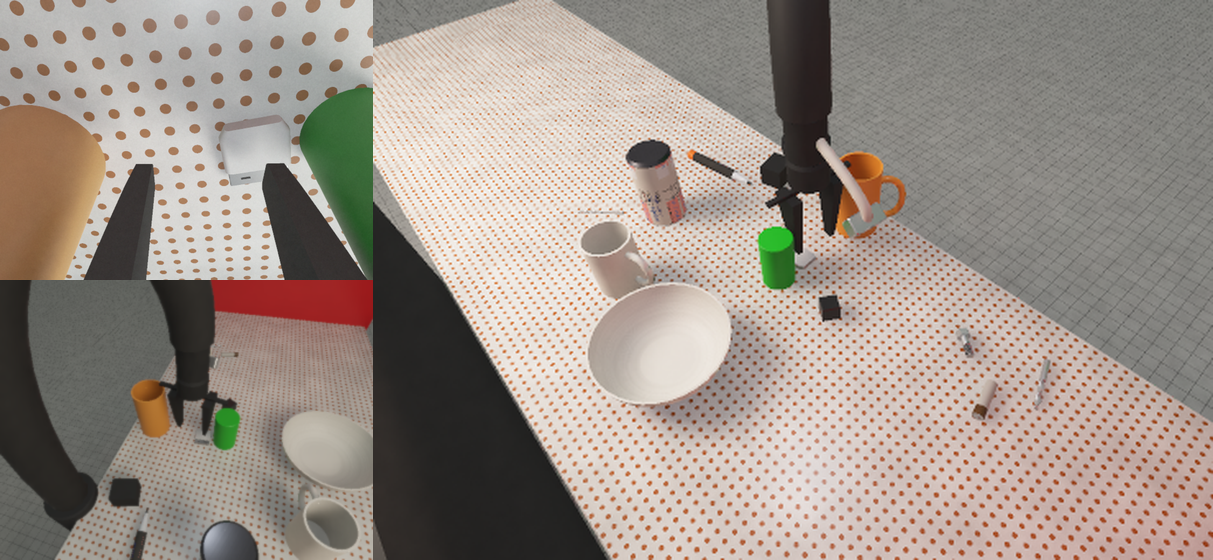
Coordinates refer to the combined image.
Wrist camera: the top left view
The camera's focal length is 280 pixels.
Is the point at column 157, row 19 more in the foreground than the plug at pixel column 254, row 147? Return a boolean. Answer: True
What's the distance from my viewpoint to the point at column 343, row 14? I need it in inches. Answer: Approximately 4.3in
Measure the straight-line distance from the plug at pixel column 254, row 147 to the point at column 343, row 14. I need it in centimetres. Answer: Approximately 6.6cm
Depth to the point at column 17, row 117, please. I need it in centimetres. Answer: Approximately 12.7cm
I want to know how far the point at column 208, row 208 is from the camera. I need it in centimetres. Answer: Approximately 17.6cm
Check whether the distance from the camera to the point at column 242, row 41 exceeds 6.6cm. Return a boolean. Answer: True
